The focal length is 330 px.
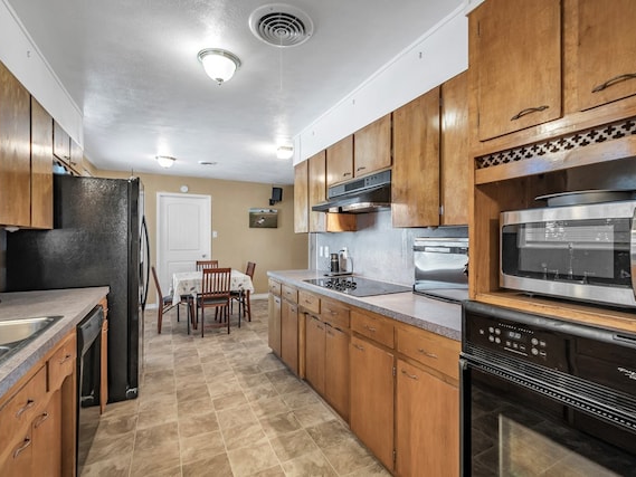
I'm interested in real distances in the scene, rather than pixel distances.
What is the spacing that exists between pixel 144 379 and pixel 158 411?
691 millimetres

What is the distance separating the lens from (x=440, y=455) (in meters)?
1.40

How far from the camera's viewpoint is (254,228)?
6.95 m

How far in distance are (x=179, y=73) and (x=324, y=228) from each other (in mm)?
1736

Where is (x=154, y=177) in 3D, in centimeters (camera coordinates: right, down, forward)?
(-296, -112, 611)

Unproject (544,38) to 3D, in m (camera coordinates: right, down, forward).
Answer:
(0.74, -0.65, 1.03)

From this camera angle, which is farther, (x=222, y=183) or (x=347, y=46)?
(x=222, y=183)

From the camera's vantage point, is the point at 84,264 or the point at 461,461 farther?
the point at 84,264

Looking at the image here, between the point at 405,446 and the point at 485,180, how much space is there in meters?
1.33

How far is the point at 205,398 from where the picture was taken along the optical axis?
2.75 metres

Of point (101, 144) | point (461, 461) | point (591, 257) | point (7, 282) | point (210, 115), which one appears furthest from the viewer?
point (101, 144)

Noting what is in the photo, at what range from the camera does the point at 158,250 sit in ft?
20.1

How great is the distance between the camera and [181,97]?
2932 mm

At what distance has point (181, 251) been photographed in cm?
633

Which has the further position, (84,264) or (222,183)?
(222,183)

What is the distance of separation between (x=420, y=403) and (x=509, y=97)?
134 cm

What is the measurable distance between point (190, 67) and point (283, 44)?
0.78m

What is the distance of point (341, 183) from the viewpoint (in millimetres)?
2894

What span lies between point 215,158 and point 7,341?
12.4 ft

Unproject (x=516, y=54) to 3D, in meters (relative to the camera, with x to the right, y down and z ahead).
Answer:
(0.70, -0.64, 1.12)

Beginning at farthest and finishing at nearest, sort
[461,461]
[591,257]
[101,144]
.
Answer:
[101,144] → [461,461] → [591,257]

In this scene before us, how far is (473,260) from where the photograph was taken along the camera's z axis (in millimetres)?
1262

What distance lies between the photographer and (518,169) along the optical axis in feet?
3.70
